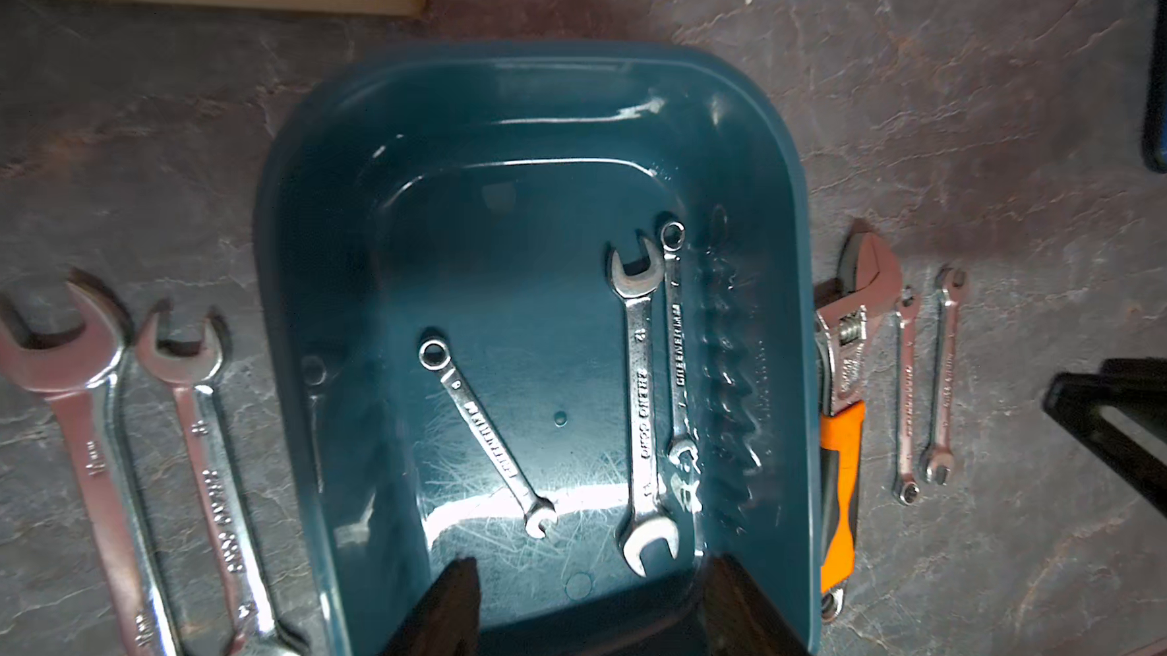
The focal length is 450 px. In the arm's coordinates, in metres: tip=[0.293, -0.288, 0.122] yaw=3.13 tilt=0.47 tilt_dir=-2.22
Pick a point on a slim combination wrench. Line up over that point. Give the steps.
Slim combination wrench: pixel (677, 344)
Where the gripper would land: (523, 425)
Offset right in the image: about 0.073 m
Offset up in the image: about 0.031 m
Image right, in the arm's axes = (cos(yaw), sin(yaw)) = (cos(3.13), sin(3.13)) = (-1.000, 0.012)
Image up, in the arm's axes = (-sin(yaw), cos(yaw)) = (-0.012, -1.000)
Move = offset right * image right + offset up * image up = 0.073 * (-1.000, 0.012) + 0.031 * (-0.012, -1.000) = (-0.073, -0.030) m
Target = tip + move = (0.293, -0.288) + (-0.073, -0.030) = (0.220, -0.318) m
Distance to move = sqrt((-0.073)^2 + (-0.030)^2) = 0.079 m
Lined up already (within 0.02 m)? 0.079 >= 0.02, so no
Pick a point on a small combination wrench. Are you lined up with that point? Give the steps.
Small combination wrench: pixel (489, 436)
Where the gripper would land: (523, 425)
Offset right in the image: about -0.015 m
Offset up in the image: about -0.003 m
Image right, in the arm's axes = (cos(yaw), sin(yaw)) = (cos(3.13), sin(3.13)) = (-1.000, 0.012)
Image up, in the arm's axes = (-sin(yaw), cos(yaw)) = (-0.012, -1.000)
Move = offset right * image right + offset up * image up = -0.015 * (-1.000, 0.012) + (-0.003) * (-0.012, -1.000) = (0.015, 0.003) m
Target = tip + move = (0.293, -0.288) + (0.015, 0.003) = (0.308, -0.285) m
Distance to move = sqrt(0.015^2 + 0.003^2) = 0.015 m
Lined up (within 0.02 m)? 0.015 < 0.02, so yes
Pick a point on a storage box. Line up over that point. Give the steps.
Storage box: pixel (796, 209)
Where the gripper would land: (523, 425)
Offset right in the image: about 0.084 m
Offset up in the image: about 0.081 m
Image right, in the arm's axes = (cos(yaw), sin(yaw)) = (cos(3.13), sin(3.13)) = (-1.000, 0.012)
Image up, in the arm's axes = (-sin(yaw), cos(yaw)) = (-0.012, -1.000)
Move = offset right * image right + offset up * image up = 0.084 * (-1.000, 0.012) + 0.081 * (-0.012, -1.000) = (-0.085, -0.080) m
Target = tip + move = (0.293, -0.288) + (-0.085, -0.080) = (0.208, -0.368) m
Distance to move = sqrt((-0.085)^2 + (-0.080)^2) = 0.117 m
Lined up already (within 0.02 m)? 0.117 >= 0.02, so no
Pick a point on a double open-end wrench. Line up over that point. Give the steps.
Double open-end wrench: pixel (641, 407)
Where the gripper would land: (523, 425)
Offset right in the image: about 0.054 m
Offset up in the image: about 0.004 m
Image right, in the arm's axes = (cos(yaw), sin(yaw)) = (cos(3.13), sin(3.13)) = (-1.000, 0.012)
Image up, in the arm's axes = (-sin(yaw), cos(yaw)) = (-0.012, -1.000)
Move = offset right * image right + offset up * image up = 0.054 * (-1.000, 0.012) + 0.004 * (-0.012, -1.000) = (-0.054, -0.003) m
Target = tip + move = (0.293, -0.288) + (-0.054, -0.003) = (0.239, -0.291) m
Distance to move = sqrt((-0.054)^2 + (-0.003)^2) = 0.054 m
Lined up already (within 0.02 m)? 0.054 >= 0.02, so no
